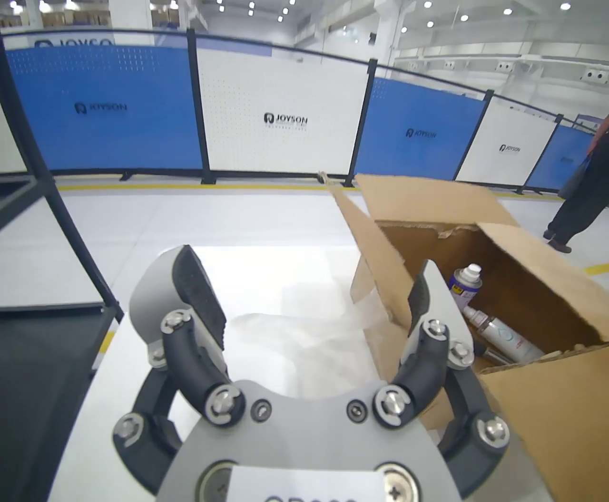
Prompt: More than 4.2 ft between the camera and the spot at x=63, y=170?
Response: yes

Prompt: Farther one, the spot at x=527, y=200 or the spot at x=417, y=316?
Response: I'd go with the spot at x=527, y=200.

Prompt: Please report the distance between the lens and the spot at x=305, y=120. Report lengths in feet.
Response: The spot at x=305, y=120 sits about 7.1 ft away.

Prompt: Range to the spot at x=386, y=77? Report lengths in feet.
Response: The depth is 6.9 ft.

Prompt: Which is farther from the spot the photo was taken from, the spot at x=287, y=196 or the spot at x=166, y=368?
Response: the spot at x=287, y=196

Prompt: The spot at x=63, y=170 from the spot at x=527, y=200, distance? Report lengths in feet.
Response: Around 18.0 ft, point to point.

Prompt: The spot at x=287, y=196 to the spot at x=386, y=77, how far? Report lengths in feet.
Response: Roughly 4.9 ft.

